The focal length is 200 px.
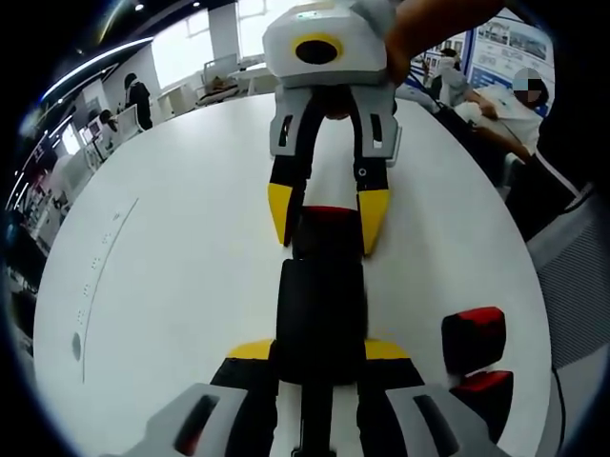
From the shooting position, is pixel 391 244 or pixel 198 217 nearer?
pixel 391 244

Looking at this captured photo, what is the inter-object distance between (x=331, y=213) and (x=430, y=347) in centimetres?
12.6

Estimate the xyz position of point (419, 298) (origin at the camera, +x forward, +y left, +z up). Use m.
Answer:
(0.136, -0.081, -0.041)

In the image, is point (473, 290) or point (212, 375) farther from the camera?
point (473, 290)

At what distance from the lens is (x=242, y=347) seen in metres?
0.090

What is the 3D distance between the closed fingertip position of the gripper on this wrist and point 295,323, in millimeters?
27

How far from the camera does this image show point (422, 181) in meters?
0.212

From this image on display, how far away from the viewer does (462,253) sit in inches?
6.15

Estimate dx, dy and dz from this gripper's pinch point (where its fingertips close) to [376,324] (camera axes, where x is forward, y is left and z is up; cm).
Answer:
(1.3, -3.9, 0.3)

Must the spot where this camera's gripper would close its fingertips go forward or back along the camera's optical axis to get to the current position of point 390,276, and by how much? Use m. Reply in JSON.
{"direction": "forward", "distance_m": 0.033}

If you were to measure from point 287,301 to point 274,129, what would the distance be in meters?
0.129

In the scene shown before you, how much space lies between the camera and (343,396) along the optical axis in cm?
10.2

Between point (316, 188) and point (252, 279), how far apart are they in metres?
0.114

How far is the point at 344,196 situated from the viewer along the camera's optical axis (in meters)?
0.197

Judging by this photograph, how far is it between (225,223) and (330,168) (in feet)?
0.436

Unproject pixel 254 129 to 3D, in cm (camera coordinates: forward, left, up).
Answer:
(30.4, 10.8, 20.6)

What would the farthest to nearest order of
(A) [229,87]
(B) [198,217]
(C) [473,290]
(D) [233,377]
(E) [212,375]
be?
1. (A) [229,87]
2. (B) [198,217]
3. (C) [473,290]
4. (E) [212,375]
5. (D) [233,377]

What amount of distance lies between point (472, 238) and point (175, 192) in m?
0.363

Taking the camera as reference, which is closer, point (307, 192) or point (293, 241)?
point (293, 241)

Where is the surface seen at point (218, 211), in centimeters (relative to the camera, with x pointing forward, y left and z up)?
(19.2, 10.0, 3.5)

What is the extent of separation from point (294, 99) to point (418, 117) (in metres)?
0.382

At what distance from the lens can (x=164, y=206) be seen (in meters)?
0.205

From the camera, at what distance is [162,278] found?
15.0cm

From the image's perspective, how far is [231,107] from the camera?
0.417 m

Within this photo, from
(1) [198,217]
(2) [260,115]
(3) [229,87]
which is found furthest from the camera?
(3) [229,87]

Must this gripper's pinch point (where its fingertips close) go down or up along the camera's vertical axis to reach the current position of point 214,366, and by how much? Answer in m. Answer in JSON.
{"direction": "down", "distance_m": 0.028}

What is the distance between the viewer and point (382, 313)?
0.132 meters
